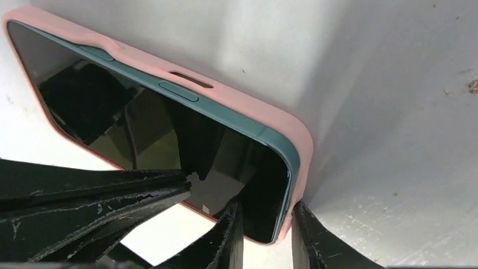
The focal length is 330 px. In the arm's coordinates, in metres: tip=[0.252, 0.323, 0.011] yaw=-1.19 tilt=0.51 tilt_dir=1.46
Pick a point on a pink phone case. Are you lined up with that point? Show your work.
Pink phone case: at (275, 118)
Spot straight below the gripper: (269, 207)
Error right in the picture ~ 0.003 m
Error up in the picture ~ 0.047 m
Picture right, in the arm's axes = (cos(yaw), sin(yaw)) = (cos(-1.19), sin(-1.19)) = (0.372, -0.928)
Picture up, in the arm's axes = (-sin(yaw), cos(yaw)) = (0.928, 0.372)
Move = error right * picture right + error up * picture up = 0.003 * (0.372, -0.928) + 0.047 * (0.928, 0.372) = (0.045, 0.015) m
Target = tip + move = (0.252, 0.323) + (0.045, 0.015) = (0.297, 0.338) m
Length of the move = sqrt(0.045**2 + 0.015**2) = 0.047 m
Lined up (within 0.02 m)? 0.047 >= 0.02, so no
